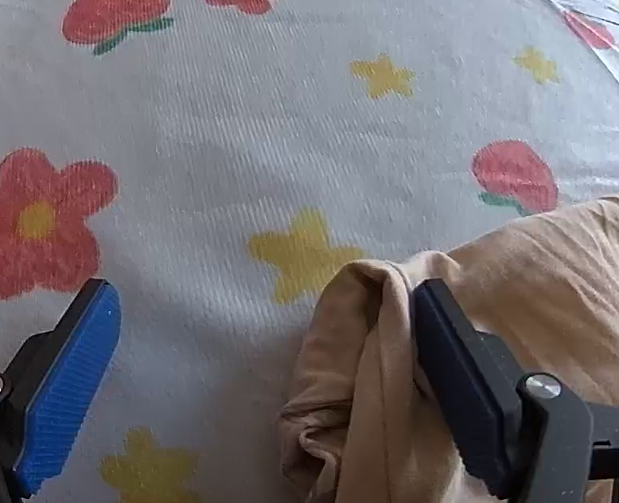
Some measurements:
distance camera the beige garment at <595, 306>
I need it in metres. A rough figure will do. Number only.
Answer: 0.12
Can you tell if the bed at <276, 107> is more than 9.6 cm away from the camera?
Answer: Yes
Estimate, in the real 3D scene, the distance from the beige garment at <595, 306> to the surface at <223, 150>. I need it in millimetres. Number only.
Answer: 121
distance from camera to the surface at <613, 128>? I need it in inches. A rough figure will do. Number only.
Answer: 7
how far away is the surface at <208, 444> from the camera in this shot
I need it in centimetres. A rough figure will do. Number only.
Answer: 11
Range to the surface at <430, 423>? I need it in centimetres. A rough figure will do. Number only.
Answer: 10
